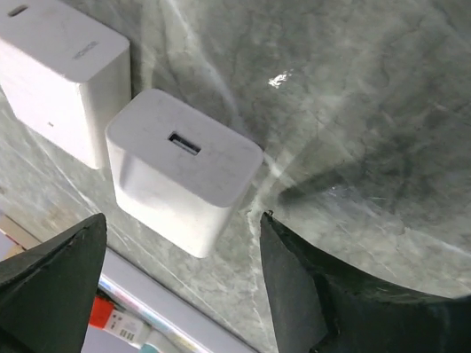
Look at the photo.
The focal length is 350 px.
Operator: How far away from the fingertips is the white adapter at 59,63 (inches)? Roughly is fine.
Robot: 3
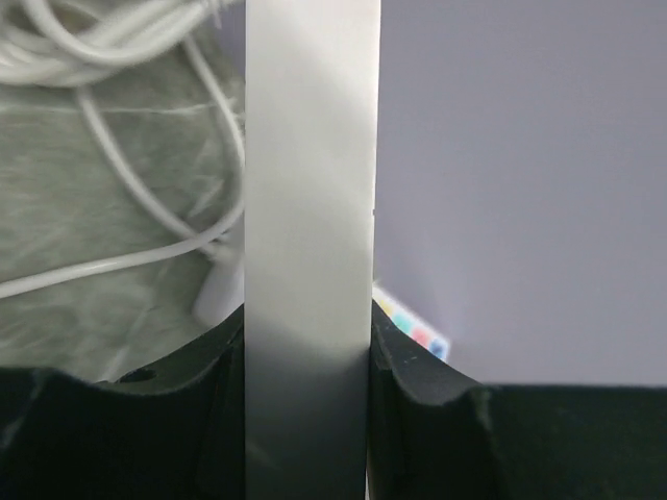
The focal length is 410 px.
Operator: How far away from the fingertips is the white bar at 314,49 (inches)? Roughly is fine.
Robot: 3
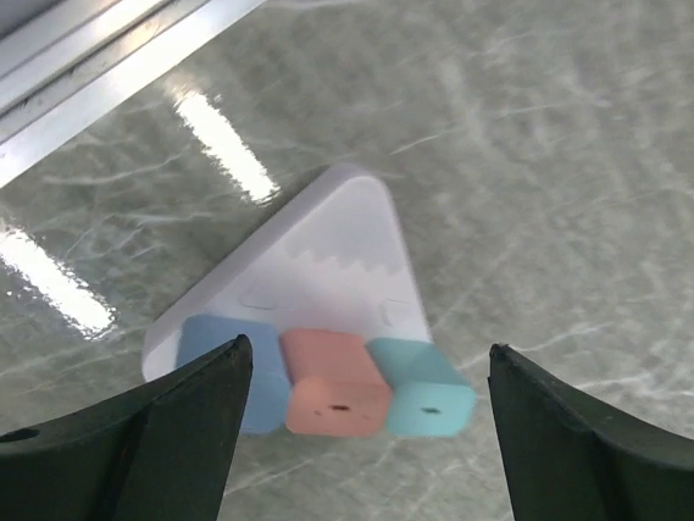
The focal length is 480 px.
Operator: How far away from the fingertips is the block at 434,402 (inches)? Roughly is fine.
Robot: 3
